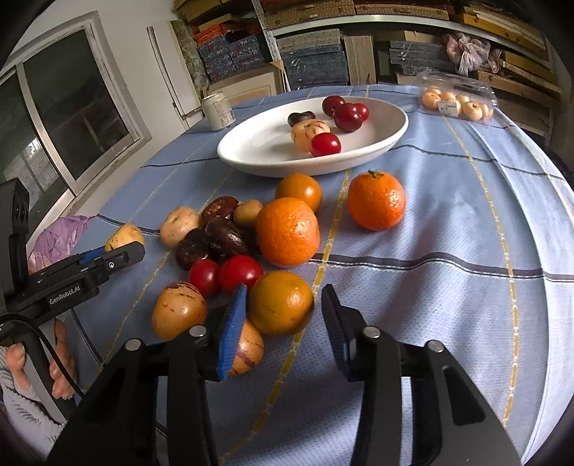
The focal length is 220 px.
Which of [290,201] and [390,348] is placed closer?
[390,348]

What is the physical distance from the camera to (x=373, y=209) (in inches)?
5.51

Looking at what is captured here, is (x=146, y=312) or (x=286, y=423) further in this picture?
(x=146, y=312)

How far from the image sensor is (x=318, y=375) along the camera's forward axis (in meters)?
0.103

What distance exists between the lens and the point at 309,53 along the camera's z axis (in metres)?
0.970

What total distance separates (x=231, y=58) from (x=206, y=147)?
134.3 centimetres

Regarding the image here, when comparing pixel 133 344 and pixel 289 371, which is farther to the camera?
pixel 289 371

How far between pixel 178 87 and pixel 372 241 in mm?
1669

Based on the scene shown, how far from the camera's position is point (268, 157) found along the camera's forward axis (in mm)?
270

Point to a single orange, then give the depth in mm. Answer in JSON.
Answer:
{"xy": [377, 201], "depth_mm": 138}

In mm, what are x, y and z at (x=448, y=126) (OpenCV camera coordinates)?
(263, -175, 245)

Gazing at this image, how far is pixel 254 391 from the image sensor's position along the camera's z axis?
0.339ft

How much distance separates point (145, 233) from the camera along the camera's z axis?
0.820 ft

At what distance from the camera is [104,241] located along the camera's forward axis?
0.905ft

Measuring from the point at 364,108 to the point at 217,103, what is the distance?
1.070 feet

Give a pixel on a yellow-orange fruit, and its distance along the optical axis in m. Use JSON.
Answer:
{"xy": [281, 303], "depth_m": 0.107}

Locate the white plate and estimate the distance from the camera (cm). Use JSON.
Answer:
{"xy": [258, 150], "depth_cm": 29.5}

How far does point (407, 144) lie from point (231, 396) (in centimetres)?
30.1

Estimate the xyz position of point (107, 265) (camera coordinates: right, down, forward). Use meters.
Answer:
(-0.140, 0.023, 0.133)

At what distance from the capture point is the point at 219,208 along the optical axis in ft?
0.642
